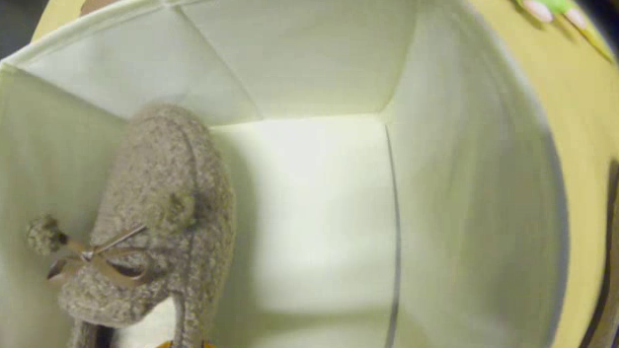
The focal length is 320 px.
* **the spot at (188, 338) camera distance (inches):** 4
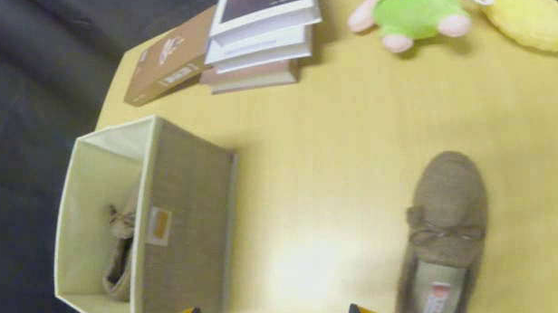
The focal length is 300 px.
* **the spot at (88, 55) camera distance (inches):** 32
